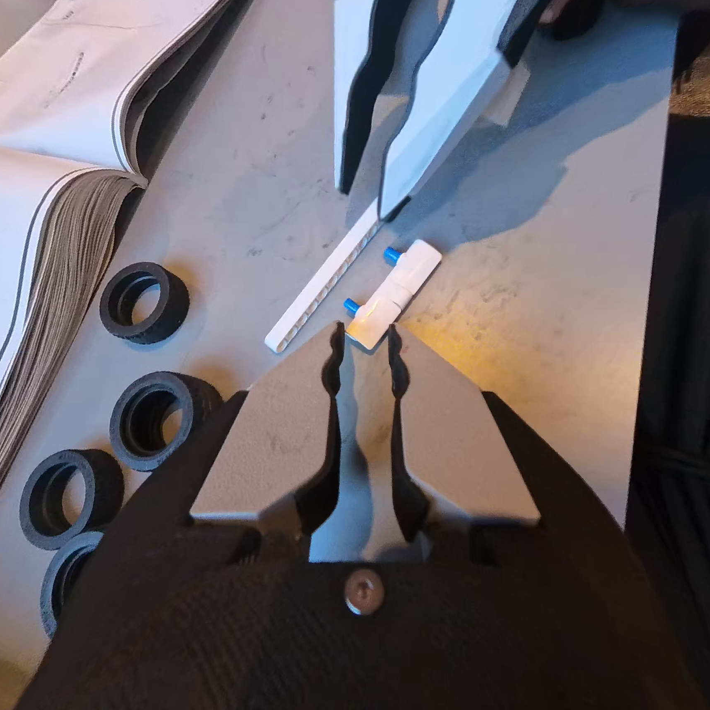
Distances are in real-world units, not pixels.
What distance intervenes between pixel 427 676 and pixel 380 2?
0.181 m

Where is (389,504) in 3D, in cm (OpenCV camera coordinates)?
(1.4, 6.1, 13.7)

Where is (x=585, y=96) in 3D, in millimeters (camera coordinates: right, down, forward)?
(114, -128, 162)

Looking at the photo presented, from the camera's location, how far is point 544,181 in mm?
156

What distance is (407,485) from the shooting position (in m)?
0.070

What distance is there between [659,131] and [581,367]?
0.390 feet

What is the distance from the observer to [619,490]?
119mm

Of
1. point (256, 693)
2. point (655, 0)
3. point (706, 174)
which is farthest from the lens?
point (706, 174)

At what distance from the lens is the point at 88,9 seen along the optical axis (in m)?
0.279

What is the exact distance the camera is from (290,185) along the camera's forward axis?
191 millimetres

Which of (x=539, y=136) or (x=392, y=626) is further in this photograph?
(x=539, y=136)

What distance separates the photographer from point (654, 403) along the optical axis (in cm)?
21.7

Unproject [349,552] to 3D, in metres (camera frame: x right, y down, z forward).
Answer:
(-0.002, 0.080, 0.136)

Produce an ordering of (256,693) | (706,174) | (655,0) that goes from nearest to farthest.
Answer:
(256,693) → (655,0) → (706,174)

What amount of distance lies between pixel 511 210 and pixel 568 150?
4.1 cm

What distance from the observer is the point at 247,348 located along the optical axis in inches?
6.74

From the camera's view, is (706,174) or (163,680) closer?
(163,680)

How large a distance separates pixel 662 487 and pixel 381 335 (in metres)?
0.212

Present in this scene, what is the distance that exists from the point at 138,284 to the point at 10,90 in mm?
212

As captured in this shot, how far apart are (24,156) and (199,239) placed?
118 millimetres

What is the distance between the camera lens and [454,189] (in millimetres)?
166

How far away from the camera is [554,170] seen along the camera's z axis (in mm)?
156

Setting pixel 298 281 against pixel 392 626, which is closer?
pixel 392 626
